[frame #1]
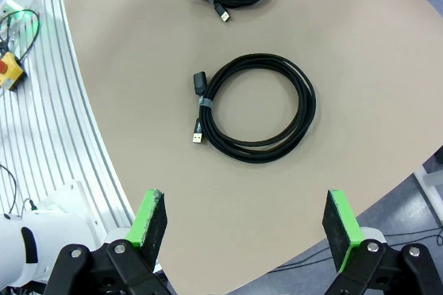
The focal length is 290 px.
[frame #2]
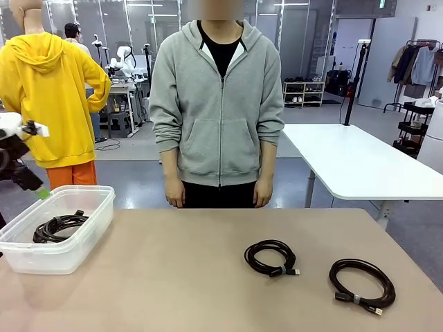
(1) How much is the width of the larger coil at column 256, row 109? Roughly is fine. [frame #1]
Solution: I'd estimate 14 cm.
